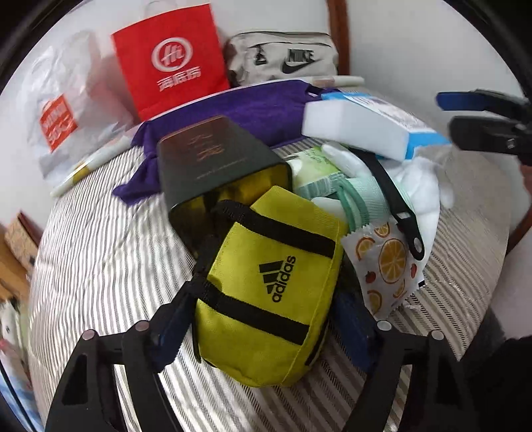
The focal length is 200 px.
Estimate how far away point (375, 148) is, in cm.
12.4
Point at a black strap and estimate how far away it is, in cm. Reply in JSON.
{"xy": [296, 237], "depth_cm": 10.7}
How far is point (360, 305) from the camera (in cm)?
8.3
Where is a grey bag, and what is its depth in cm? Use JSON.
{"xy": [261, 56], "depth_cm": 36.3}
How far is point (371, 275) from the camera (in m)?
0.099
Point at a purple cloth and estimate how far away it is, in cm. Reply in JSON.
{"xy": [268, 110], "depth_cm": 31.9}
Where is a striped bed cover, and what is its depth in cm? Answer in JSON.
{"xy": [111, 261], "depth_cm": 16.0}
